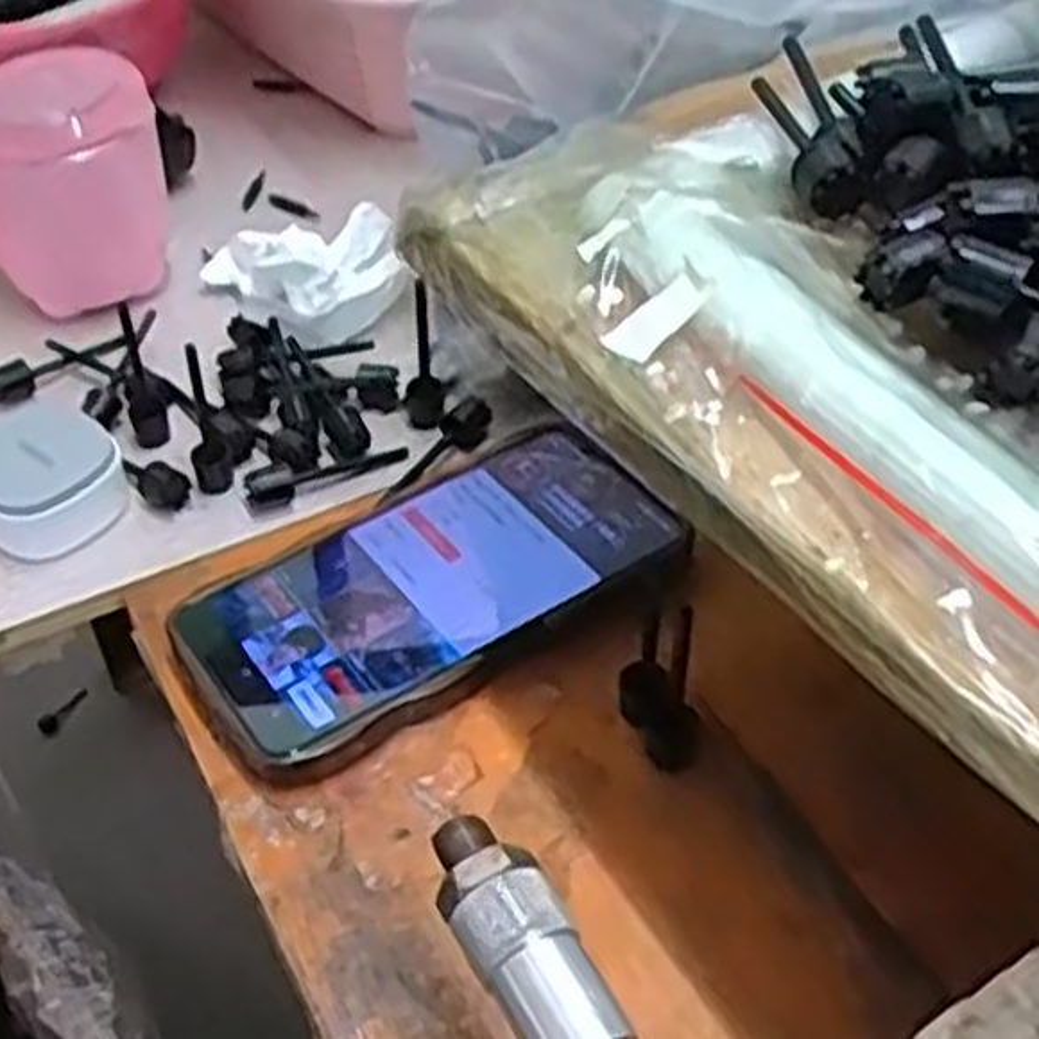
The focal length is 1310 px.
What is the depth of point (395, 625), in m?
0.426
